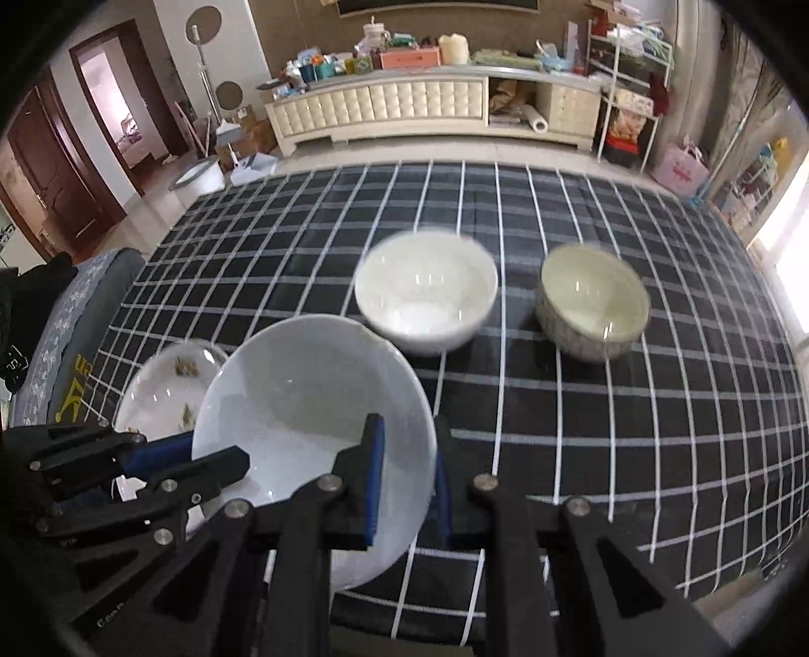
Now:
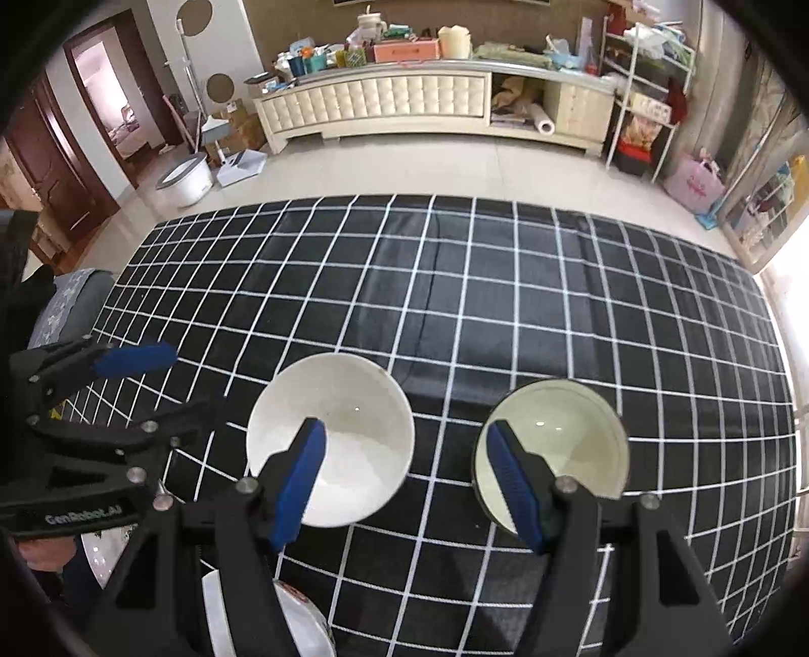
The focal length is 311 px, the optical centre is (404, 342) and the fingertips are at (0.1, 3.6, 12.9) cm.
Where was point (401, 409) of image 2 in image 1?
[483, 273]
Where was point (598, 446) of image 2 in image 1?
[624, 300]
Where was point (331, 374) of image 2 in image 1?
[421, 253]
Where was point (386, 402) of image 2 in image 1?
[468, 271]
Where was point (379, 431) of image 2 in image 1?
[463, 296]
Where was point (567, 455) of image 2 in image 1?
[601, 312]
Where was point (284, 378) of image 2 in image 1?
[381, 257]
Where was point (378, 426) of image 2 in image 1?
[463, 292]
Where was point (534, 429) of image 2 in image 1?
[574, 291]
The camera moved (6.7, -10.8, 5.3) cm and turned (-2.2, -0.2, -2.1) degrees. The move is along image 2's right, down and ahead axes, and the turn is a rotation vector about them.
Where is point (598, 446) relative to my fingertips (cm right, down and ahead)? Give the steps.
Same point in image 1: (624, 300)
Lens distortion: too large to triangulate
Estimated depth ≈ 16.5 cm
Right of the camera ≈ 12.7 cm
Down from the camera ≈ 6.8 cm
From the fingertips = (right, down, depth) - fingertips = (12.7, 6.8, 16.5) - (0.1, 3.6, 12.9) = (12.6, 3.2, 3.6) cm
Between the fingers? no
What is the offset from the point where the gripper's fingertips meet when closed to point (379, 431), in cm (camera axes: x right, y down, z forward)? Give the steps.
Same point in image 1: (463, 296)
Lens distortion: small
Corrected for the turn = (463, 296) rotated by (2.2, 0.2, 2.1) degrees = (466, 286)
Parallax in y = 286 - 431 = -145 px
Pixels from centre = 286 - 342 = -56 px
Depth = (focal length * move down - pixels from centre * move ahead) / parallax = (311 * (-10.8) - (-56) * 5.3) / (-145) = (-3358.8 - (-296.8)) / (-145) = -3062 / (-145) = 21.1 cm
Right of the camera ≈ -1.8 cm
Down from the camera ≈ 6.3 cm
From the fingertips = (right, down, depth) - fingertips = (-1.8, 6.3, 21.1) - (0.1, 3.6, 12.9) = (-1.9, 2.7, 8.2) cm
Between the fingers? no
